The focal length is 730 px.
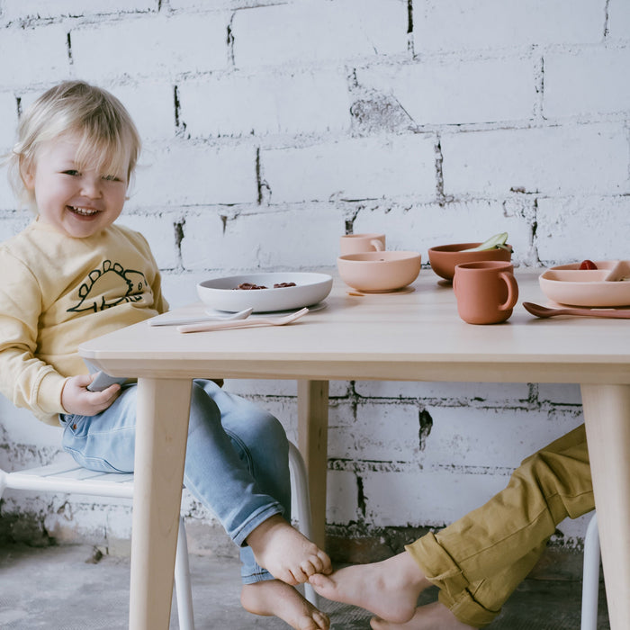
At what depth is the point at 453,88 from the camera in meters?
1.46

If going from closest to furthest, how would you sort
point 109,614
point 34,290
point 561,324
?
1. point 561,324
2. point 34,290
3. point 109,614

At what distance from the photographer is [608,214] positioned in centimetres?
144

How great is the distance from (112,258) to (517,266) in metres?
0.79

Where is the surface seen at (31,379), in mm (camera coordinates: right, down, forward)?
(-443, 100, 1142)

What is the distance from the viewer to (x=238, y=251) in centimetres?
159

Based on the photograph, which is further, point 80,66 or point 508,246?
point 80,66

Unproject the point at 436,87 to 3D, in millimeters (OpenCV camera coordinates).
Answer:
(242, -455, 1467)

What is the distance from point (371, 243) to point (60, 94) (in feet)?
2.04

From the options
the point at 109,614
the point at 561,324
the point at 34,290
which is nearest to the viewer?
the point at 561,324

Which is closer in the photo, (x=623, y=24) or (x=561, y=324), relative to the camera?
(x=561, y=324)

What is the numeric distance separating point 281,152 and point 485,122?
420 millimetres

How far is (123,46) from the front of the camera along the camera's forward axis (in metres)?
1.57

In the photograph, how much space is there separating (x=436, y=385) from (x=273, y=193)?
0.53 metres

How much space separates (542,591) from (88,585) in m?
0.96

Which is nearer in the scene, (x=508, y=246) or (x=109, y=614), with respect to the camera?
(x=508, y=246)

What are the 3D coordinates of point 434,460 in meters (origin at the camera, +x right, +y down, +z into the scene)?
(0.26, 0.31, 1.58)

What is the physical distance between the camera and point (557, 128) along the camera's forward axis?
143 centimetres

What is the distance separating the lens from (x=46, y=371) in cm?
114

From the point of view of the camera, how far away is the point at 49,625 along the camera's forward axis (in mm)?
1421

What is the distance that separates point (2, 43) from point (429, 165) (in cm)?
97

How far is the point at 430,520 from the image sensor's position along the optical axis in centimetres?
160

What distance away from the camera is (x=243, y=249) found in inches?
62.5
